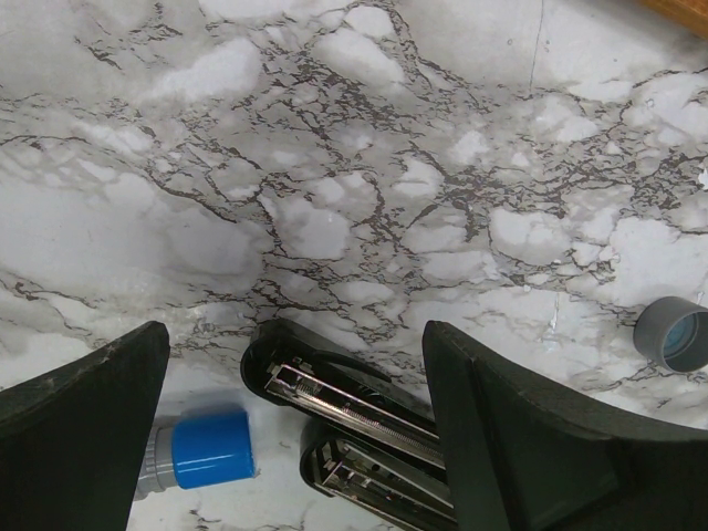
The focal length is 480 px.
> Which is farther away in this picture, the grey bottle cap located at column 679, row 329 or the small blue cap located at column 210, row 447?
I'd go with the grey bottle cap.
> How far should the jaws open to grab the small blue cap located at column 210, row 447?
The small blue cap located at column 210, row 447: about 0.032 m.
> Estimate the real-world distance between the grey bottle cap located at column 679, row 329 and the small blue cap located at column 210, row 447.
Looks like 0.224 m.
